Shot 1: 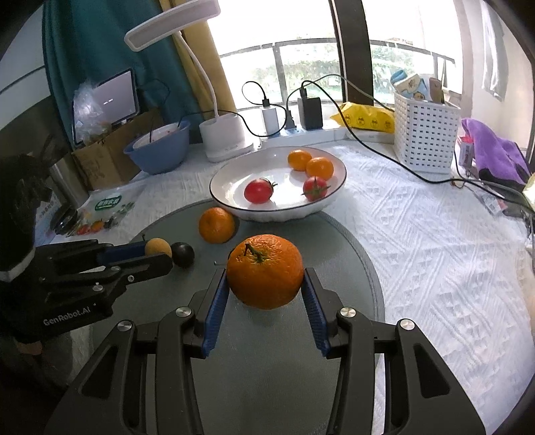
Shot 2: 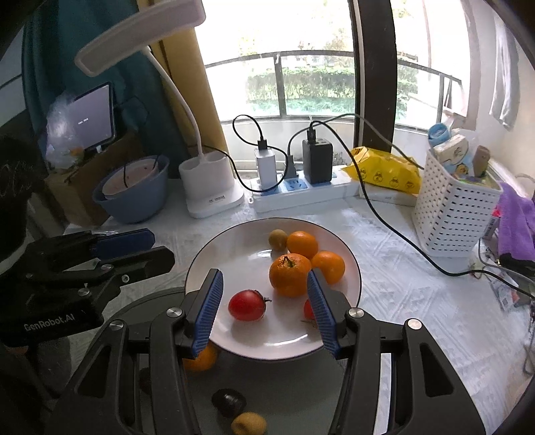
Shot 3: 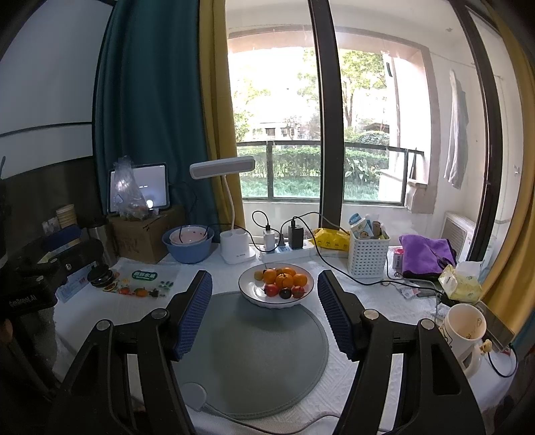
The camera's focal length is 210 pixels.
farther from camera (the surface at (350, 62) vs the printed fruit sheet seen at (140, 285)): surface at (350, 62)
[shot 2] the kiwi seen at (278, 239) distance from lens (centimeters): 24.5
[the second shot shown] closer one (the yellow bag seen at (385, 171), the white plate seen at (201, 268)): white plate
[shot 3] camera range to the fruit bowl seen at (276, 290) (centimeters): 44.1
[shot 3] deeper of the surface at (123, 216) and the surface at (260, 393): surface at (123, 216)
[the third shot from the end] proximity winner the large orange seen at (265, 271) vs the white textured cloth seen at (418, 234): large orange
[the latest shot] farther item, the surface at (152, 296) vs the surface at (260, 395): surface at (152, 296)
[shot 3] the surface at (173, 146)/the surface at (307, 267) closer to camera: surface at (307, 267)
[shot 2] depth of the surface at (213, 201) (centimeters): 34.3
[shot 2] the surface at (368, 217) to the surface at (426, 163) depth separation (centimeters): 7.2
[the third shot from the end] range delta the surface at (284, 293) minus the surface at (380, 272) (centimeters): -5.9
